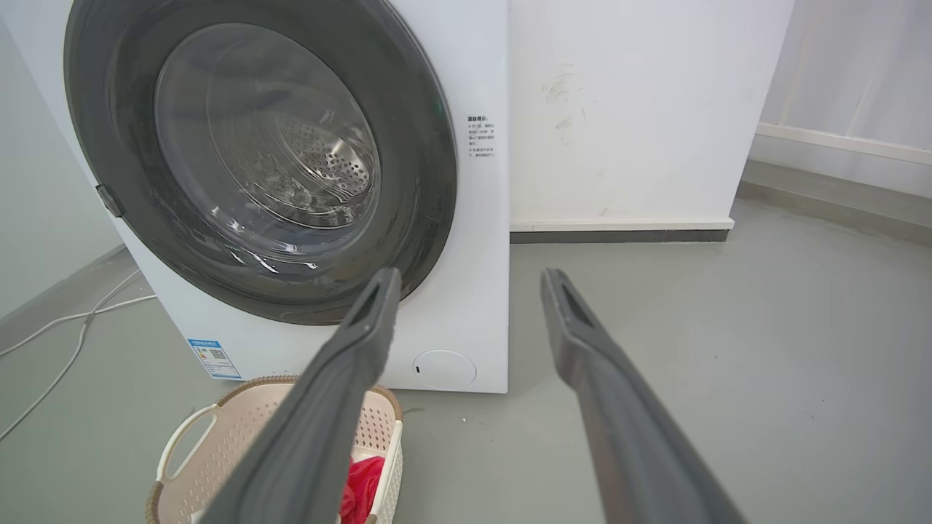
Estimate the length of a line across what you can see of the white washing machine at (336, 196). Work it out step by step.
Actual size ≈ 54.3 cm
Edges: (100, 196), (508, 196)
Apparent size = 508 − 100 = 408 px
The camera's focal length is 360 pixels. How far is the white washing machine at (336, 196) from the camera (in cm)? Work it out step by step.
Depth = focal length × actual size / apparent size = 360 × 54.3 / 408 = 47.9 cm
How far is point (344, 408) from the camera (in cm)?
7.3
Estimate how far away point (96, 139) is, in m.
0.43
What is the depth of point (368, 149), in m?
0.49
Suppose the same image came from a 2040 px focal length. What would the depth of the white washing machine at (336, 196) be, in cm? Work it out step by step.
Depth = focal length × actual size / apparent size = 2040 × 54.3 / 408 = 271.5 cm
